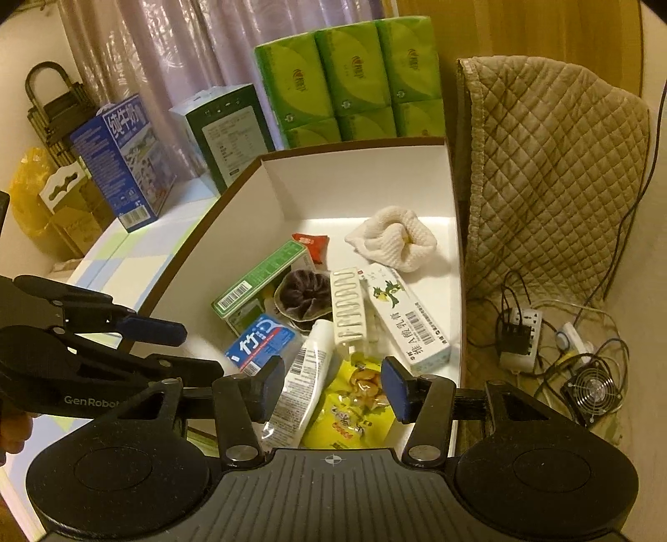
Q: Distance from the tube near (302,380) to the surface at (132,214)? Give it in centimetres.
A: It comes to 58.3 cm.
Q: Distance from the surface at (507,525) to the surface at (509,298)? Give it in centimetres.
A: It comes to 70.3 cm.
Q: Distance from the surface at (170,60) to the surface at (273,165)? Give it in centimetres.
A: It comes to 146.0 cm.
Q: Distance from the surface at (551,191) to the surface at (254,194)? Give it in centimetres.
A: It comes to 52.7 cm.
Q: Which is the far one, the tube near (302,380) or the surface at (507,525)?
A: The tube near (302,380) is farther.
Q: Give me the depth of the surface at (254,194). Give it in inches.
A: Approximately 15.3 in.
